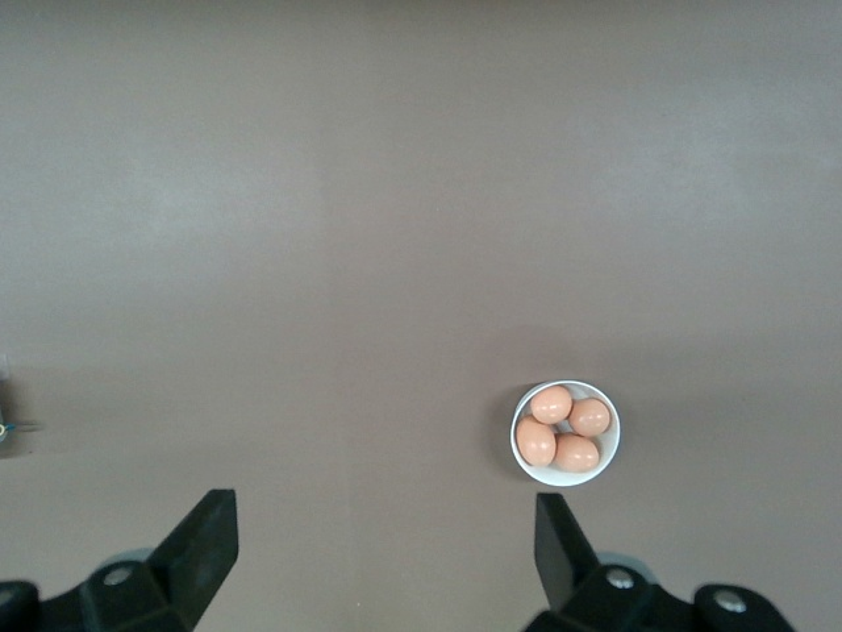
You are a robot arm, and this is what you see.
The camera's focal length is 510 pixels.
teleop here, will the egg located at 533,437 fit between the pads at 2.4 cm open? No
